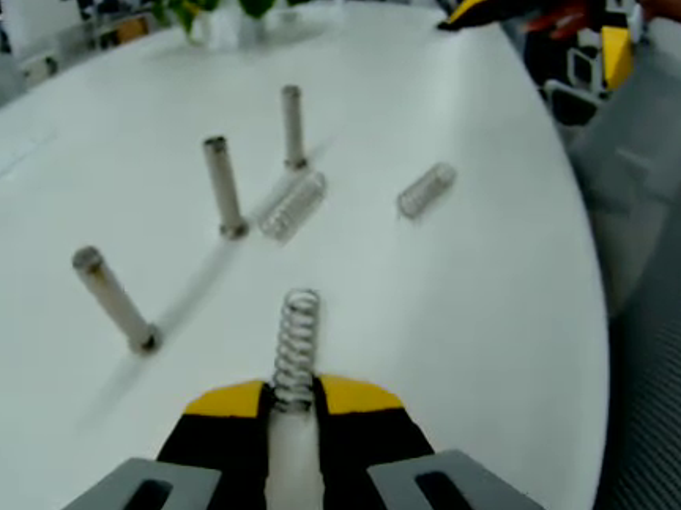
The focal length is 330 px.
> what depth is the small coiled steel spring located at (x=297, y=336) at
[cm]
Looks like 13.4 cm.
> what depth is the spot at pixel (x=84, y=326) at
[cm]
Looks like 13.1 cm.
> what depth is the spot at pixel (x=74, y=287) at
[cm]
Looks like 14.6 cm.
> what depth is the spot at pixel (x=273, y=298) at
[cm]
Looks like 15.3 cm.
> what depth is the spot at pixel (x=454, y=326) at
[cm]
Looks like 14.5 cm.
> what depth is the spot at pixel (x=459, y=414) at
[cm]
Looks like 11.7 cm.
